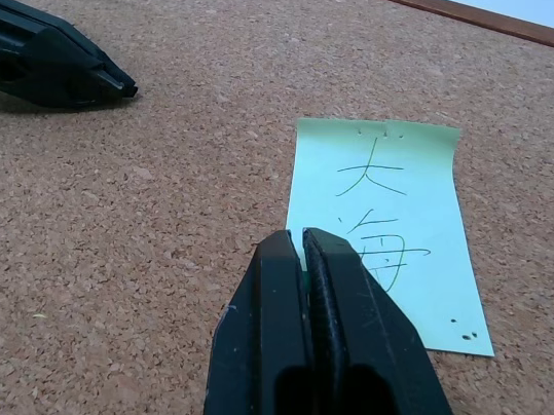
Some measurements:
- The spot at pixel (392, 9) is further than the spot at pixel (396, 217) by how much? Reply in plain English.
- I'd say 10.3 cm.
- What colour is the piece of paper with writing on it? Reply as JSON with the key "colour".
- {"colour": "light green"}
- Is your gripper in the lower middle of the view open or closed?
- It looks closed, with its two dark fingers together.
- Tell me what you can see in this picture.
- Dark gripper fingers are in front of a speckled brown, cork-like surface that has a pale sheet with handwritten characters on it, and another dark, pointed object is at the upper left.
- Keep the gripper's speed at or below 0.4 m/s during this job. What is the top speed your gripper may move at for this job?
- 0.4 m/s
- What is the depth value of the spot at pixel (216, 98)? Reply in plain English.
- 15.5 cm, roughly.
